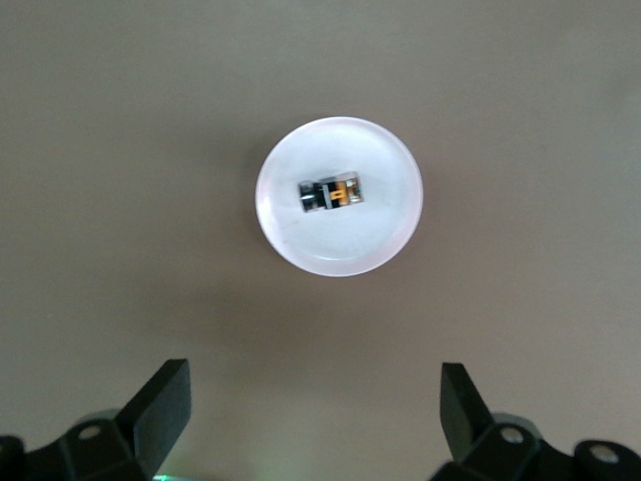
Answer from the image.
Work out how far the plate @ 348,240 is from the camera's viewpoint.
507 mm

Is the width of the plate @ 348,240 above 100 mm? (Y/N)
Y

